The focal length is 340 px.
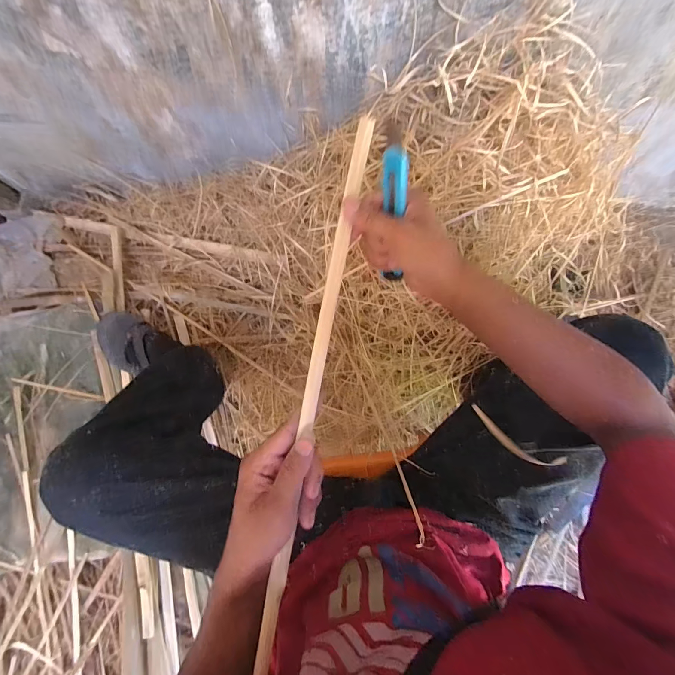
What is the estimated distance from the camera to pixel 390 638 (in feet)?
0.985

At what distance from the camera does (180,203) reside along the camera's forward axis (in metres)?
0.872

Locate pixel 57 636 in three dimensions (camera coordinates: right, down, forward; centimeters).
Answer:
(-59.5, 63.5, 72.8)

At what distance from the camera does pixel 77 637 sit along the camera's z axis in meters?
0.733

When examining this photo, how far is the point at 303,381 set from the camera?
76.5 centimetres

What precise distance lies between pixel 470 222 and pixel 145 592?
3.138ft

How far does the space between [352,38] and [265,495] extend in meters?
0.606

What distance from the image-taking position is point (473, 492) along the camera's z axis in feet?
1.504

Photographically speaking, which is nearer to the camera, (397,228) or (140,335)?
(397,228)

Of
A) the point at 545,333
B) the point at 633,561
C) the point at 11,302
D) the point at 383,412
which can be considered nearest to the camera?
the point at 633,561

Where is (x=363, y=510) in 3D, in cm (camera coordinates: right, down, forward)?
(3.5, 23.6, 46.8)

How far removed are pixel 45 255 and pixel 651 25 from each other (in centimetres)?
134.7

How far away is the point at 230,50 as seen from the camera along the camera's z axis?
1.676 feet

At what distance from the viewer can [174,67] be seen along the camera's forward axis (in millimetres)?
556

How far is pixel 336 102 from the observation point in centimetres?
60.7

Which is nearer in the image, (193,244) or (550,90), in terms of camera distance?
(550,90)

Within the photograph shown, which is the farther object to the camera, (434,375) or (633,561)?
(434,375)

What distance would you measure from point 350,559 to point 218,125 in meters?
0.772

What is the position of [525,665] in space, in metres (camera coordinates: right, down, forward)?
(0.125, 0.219, 0.228)

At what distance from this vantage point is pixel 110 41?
51.8 cm

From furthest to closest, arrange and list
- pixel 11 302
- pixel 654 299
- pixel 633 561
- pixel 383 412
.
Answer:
1. pixel 11 302
2. pixel 654 299
3. pixel 383 412
4. pixel 633 561

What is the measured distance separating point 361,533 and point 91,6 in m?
0.796

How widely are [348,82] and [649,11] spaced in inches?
15.77
